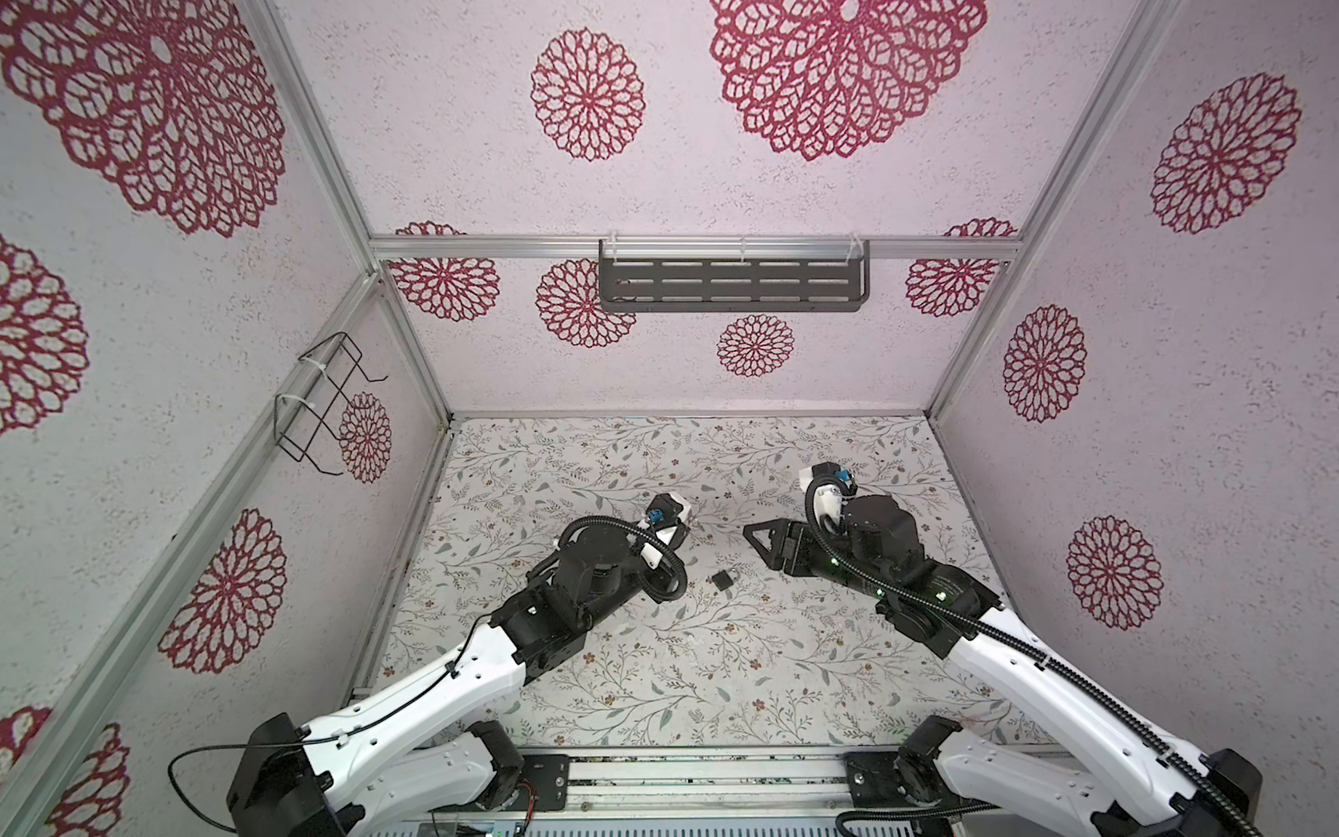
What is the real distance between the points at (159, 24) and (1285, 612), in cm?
140.2
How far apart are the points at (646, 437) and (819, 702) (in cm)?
64.4
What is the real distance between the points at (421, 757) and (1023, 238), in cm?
122.0
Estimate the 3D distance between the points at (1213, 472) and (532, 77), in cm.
105.9
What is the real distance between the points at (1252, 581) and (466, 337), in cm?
128.4
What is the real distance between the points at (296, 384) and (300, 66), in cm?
46.0
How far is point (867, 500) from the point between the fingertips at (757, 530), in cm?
19.9
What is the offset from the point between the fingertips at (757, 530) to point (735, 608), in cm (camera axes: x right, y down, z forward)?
-0.6, 16.5, 19.7
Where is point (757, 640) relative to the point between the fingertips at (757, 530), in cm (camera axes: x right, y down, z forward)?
2.6, 20.9, 15.6
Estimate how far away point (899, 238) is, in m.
0.945
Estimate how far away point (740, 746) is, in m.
0.791
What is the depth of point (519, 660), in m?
0.507
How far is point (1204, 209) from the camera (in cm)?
65.3
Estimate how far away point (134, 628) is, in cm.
52.0
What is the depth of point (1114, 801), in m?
0.477
